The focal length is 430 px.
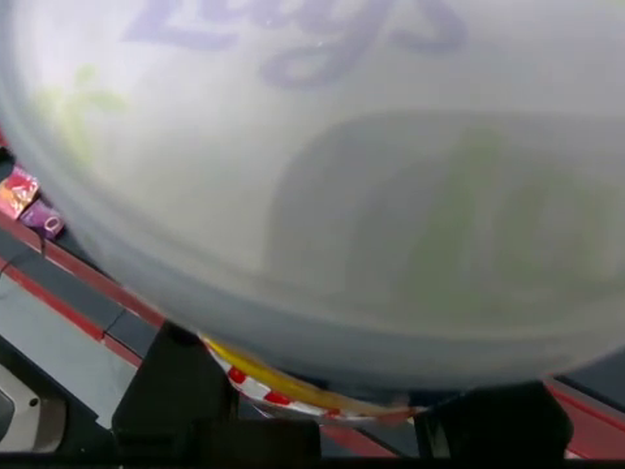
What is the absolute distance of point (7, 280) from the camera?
1.33 metres

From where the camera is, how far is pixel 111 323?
119.3 cm

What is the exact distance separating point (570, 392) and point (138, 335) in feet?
3.67

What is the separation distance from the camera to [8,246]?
1.34 meters

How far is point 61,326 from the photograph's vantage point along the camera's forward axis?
1.25 m

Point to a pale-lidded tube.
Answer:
(361, 196)

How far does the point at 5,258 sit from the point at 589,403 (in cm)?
154.7

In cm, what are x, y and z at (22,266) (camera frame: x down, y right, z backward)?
(10.0, -90.4, -130.0)

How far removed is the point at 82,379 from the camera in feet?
3.86

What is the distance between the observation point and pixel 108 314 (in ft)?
3.94

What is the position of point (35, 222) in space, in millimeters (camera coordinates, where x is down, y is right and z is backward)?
(-26, -572, -864)

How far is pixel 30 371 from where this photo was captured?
0.39 m

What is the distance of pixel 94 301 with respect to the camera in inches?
48.03
